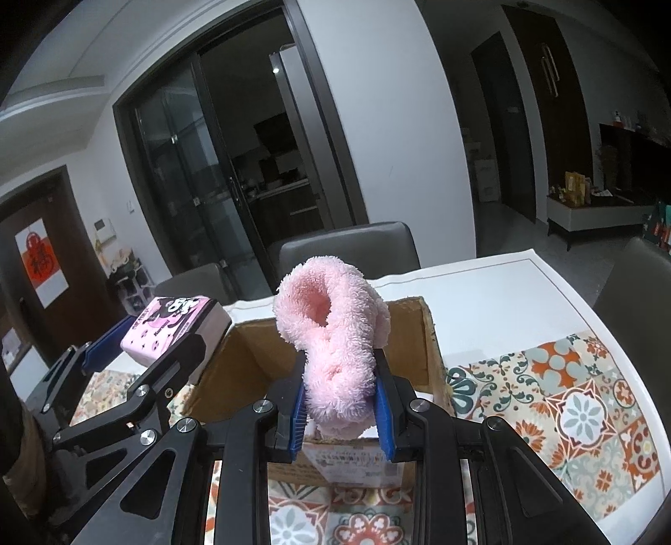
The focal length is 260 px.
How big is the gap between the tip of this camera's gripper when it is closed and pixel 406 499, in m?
0.211

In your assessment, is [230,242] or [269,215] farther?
[269,215]

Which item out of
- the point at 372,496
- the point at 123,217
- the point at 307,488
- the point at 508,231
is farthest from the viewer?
the point at 508,231

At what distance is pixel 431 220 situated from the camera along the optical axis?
1.310 meters

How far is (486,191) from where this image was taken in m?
2.821

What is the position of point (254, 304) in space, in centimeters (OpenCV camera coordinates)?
(-22.6, 4.3, 67.0)

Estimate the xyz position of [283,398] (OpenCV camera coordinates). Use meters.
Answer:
(-0.020, 0.040, 0.086)

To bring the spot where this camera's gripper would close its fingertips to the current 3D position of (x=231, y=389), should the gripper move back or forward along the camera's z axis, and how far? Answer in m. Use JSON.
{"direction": "forward", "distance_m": 0.144}

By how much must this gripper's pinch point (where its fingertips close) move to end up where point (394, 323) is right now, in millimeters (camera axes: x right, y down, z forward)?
(57, 0, 137)

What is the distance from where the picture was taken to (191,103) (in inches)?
45.57

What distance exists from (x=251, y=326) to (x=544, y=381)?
1.296ft

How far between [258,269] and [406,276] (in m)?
1.415

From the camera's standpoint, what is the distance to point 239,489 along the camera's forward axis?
0.149 feet

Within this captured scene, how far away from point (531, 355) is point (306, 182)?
322.7cm

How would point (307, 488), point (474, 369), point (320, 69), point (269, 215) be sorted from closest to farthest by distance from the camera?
point (307, 488) → point (474, 369) → point (320, 69) → point (269, 215)

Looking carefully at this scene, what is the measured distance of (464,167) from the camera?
1125 millimetres

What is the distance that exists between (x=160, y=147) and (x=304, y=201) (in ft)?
6.824

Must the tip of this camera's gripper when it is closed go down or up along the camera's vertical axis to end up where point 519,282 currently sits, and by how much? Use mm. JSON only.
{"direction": "up", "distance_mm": 50}

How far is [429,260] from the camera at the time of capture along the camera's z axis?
1.437 meters

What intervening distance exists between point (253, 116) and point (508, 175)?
338.0cm

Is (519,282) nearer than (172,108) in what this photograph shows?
Yes

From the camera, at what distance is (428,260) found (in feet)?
4.717

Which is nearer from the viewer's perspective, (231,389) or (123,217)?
(231,389)

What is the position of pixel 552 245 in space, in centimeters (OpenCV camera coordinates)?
(191.0, -39.3, 170.2)

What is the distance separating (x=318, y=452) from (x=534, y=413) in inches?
10.49

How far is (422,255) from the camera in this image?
1425 millimetres

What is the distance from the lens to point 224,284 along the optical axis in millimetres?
757
